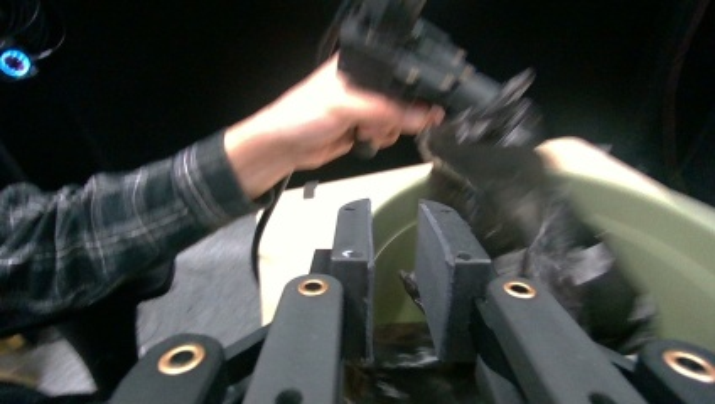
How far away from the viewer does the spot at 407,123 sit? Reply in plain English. Roughly 10.1 in from the viewpoint.
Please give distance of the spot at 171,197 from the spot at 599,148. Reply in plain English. It's about 66.6 in.
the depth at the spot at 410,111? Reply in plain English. Close to 9.8 in.
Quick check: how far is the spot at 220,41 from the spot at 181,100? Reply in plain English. They're about 8.8 in apart.
